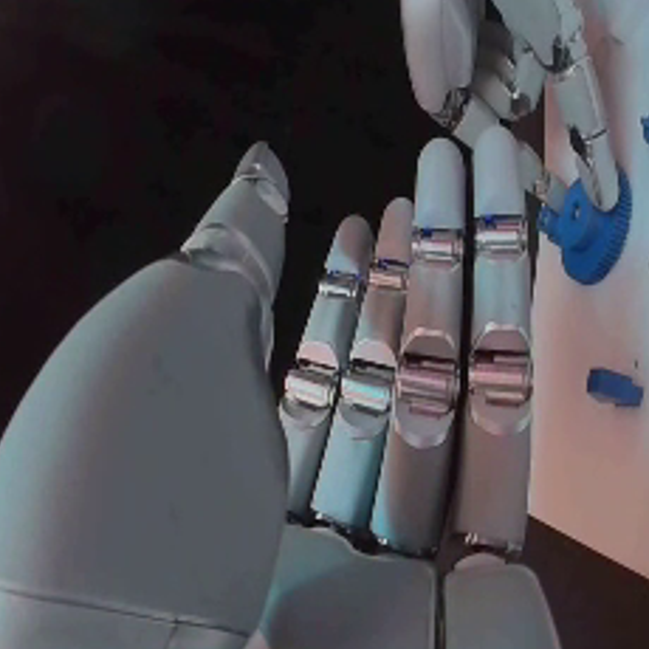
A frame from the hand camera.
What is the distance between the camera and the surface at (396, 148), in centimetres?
66.0 centimetres.
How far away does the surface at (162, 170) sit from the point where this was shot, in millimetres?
632 millimetres, roughly.
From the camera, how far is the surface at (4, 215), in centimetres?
59.7 centimetres.
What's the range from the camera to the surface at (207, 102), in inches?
Around 25.9 inches.
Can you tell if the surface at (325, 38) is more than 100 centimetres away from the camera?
no
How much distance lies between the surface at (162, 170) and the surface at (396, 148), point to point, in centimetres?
42.3 centimetres or so.
